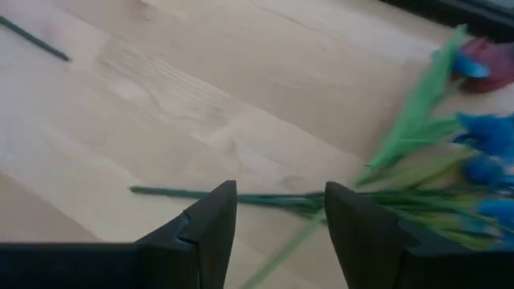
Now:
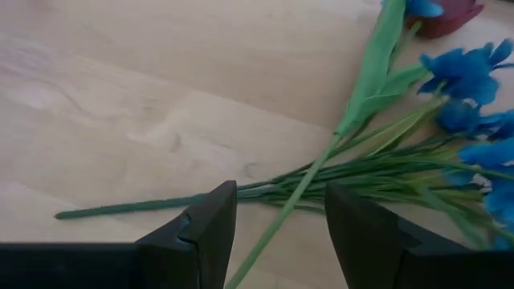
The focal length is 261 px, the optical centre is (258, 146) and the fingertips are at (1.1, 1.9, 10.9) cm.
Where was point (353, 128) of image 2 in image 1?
[383, 163]
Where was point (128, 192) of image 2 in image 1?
[187, 181]
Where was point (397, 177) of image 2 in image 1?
[415, 213]
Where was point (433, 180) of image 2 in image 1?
[447, 222]
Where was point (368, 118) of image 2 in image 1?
[399, 157]
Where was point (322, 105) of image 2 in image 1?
[360, 138]
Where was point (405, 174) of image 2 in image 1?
[423, 212]
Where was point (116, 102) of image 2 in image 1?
[187, 105]
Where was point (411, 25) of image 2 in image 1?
[456, 78]
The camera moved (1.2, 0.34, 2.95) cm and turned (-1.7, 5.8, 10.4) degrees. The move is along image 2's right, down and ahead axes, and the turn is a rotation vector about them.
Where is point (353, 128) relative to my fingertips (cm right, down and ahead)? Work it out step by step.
Same point in image 1: (383, 163)
Lens distortion: small
With the camera's turn undone = (383, 163) rotated by (1.7, -5.8, -10.4) degrees = (352, 135)
Parallax in y = 135 − 128 = 7 px, too small to triangulate
Depth by eye ≈ 16.1 cm
Right of the camera = (x − centre x) × depth / focal length = (353 − 258) × 16.1 / 261 = 5.9 cm
Down from the camera = (y − centre y) × depth / focal length = (128 − 146) × 16.1 / 261 = -1.1 cm
From the fingertips = (right, down, depth) − fingertips = (5.9, -1.1, 16.1) − (1.1, 1.9, 10.9) = (4.8, -3.0, 5.2) cm
If I closed now, would that point be between the fingertips? no
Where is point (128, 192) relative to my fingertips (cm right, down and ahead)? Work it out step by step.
Same point in image 1: (187, 181)
Lens distortion: small
With the camera's turn undone = (187, 181) rotated by (1.7, -5.8, -10.4) degrees = (165, 189)
Parallax in x = 165 − 128 = 37 px
Pixels from centre = 165 − 258 = -93 px
Depth = (focal length × move right − pixels from centre × move ahead) / parallax = (261 × 1.2 − (-93) × 2.95) / 37 = (313.2 − (-274.35)) / 37 = 587.55 / 37 = 15.9 cm
Right of the camera = (x − centre x) × depth / focal length = (128 − 258) × 15.9 / 261 = -7.9 cm
Down from the camera = (y − centre y) × depth / focal length = (192 − 146) × 15.9 / 261 = 2.8 cm
From the fingertips = (right, down, depth) − fingertips = (-7.9, 2.8, 15.9) − (1.1, 1.9, 10.9) = (-9.0, 0.9, 5.0) cm
If I closed now, would that point be between the fingertips? no
